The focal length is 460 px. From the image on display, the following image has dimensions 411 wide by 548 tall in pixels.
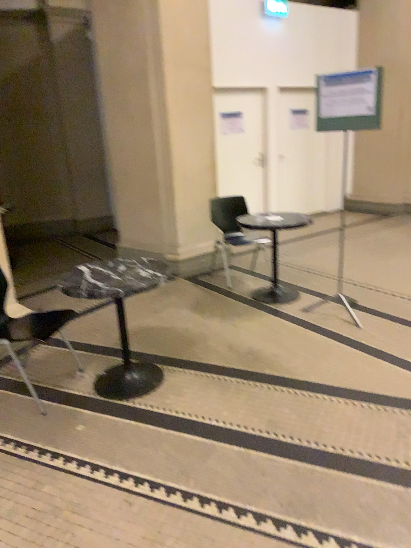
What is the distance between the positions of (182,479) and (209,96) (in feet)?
12.6

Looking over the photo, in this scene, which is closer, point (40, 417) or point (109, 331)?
point (40, 417)

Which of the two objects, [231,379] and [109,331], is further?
[109,331]

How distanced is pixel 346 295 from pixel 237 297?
98 cm

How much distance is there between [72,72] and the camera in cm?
483

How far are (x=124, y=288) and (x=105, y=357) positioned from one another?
774mm

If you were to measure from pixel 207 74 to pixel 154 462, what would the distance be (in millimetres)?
3804

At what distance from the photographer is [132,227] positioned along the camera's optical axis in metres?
4.93

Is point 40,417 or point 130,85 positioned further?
point 130,85

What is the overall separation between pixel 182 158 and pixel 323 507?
11.8ft

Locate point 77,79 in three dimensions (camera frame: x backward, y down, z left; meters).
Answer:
(-4.84, -2.01, 1.36)

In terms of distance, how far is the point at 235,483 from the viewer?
6.50 feet

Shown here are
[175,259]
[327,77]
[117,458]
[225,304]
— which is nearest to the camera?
[117,458]

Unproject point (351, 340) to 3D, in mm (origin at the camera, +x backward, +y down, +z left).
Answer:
(-3252, 517, -1047)

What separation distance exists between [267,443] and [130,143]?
11.2 ft

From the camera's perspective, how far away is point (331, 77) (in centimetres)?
325

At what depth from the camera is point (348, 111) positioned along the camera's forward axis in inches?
128

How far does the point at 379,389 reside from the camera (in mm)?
2654

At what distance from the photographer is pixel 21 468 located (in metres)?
2.15

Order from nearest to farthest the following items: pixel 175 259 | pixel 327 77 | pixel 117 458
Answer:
pixel 117 458 → pixel 327 77 → pixel 175 259

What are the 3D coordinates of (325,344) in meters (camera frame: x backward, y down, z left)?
(-3.20, 0.54, -0.85)

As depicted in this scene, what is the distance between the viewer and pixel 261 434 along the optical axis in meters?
2.28

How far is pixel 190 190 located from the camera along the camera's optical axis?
4859 mm
